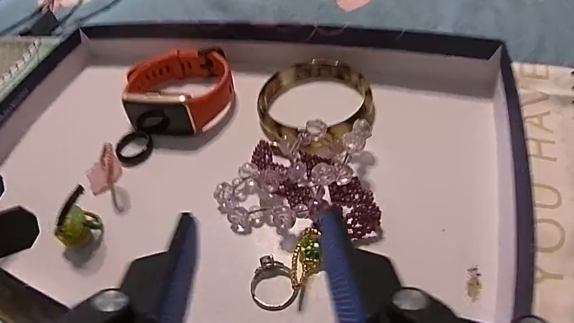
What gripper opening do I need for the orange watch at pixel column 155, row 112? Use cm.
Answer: Roughly 6.2 centimeters
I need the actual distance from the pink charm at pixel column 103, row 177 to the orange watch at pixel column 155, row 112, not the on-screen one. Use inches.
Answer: Roughly 1.8 inches
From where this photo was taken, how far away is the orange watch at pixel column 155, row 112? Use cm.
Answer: Roughly 21.9 centimeters
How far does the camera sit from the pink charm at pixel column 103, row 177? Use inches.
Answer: Roughly 8.2 inches
